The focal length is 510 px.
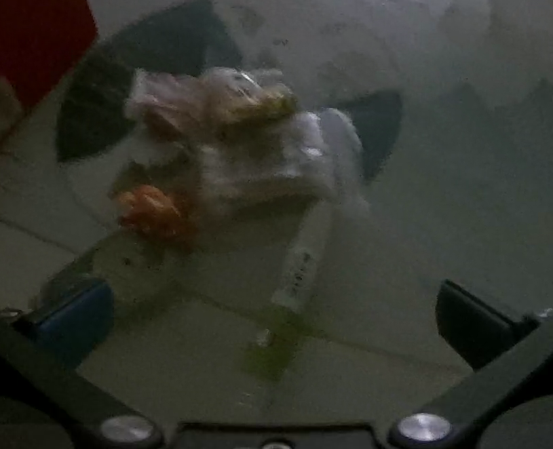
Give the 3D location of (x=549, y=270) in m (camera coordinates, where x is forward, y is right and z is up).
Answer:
(0.252, 0.151, -0.029)

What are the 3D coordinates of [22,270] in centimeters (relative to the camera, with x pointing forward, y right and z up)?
(27.5, -15.1, -3.0)

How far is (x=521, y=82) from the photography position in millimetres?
325

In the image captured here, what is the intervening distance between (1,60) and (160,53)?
0.404ft

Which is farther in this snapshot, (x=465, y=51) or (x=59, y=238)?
(x=465, y=51)

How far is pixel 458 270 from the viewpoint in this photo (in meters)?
0.257

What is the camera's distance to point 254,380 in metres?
0.227

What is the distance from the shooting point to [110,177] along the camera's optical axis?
1.001 feet

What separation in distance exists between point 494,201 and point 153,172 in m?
0.204

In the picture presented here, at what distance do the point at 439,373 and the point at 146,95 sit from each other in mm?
215

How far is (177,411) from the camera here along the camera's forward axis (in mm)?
230

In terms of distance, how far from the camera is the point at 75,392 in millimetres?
68

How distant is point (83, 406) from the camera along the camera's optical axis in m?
0.064

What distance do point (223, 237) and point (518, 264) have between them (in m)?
0.163

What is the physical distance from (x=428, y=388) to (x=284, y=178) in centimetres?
13.1

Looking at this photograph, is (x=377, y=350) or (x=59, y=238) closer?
(x=377, y=350)

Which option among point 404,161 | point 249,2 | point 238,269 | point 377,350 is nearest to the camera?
point 377,350

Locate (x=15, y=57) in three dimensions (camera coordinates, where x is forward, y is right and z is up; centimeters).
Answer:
(30.7, -18.4, 11.2)

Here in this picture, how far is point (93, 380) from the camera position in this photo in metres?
0.237

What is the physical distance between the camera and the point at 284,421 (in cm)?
22.5

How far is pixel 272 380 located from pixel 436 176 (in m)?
0.153

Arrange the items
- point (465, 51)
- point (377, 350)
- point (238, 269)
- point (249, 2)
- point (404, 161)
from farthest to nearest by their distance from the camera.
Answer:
point (249, 2) → point (465, 51) → point (404, 161) → point (238, 269) → point (377, 350)
